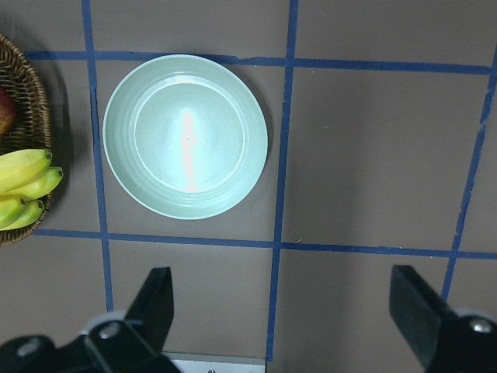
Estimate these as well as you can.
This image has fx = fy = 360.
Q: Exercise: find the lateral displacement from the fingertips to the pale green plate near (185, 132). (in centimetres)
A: left: 10.4
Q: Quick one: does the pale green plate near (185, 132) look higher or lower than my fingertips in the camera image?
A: higher
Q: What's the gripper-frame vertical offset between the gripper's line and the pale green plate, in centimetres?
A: up: 4.2
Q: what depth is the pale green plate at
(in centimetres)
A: 44.8
